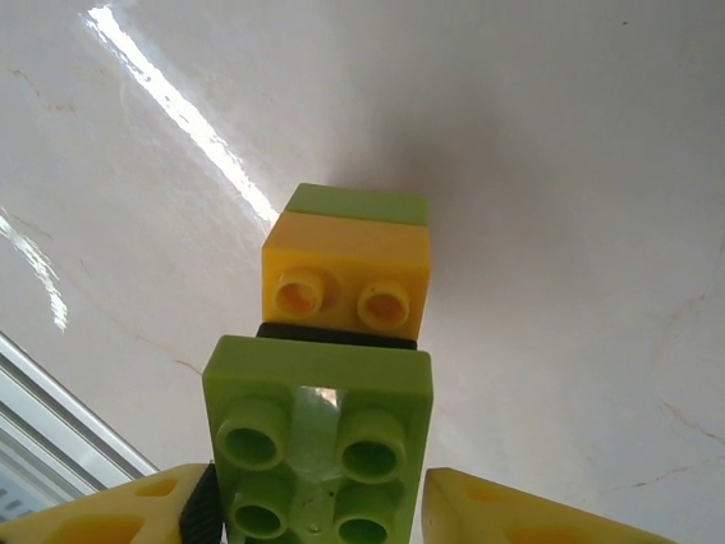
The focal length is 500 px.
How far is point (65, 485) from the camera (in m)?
0.286
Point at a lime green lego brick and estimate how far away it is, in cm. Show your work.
Position in the image: (320, 425)
Opposite edges: (217, 474), (419, 479)
Apparent size = sqrt((419 - 217)^2 + (479 - 474)^2) = 202 px
Real size ≈ 3.3 cm
Distance from the camera = focal length * real size / apparent size = 500 * 3.3 / 202 = 8.2 cm
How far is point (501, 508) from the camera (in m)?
0.073
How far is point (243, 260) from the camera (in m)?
0.185
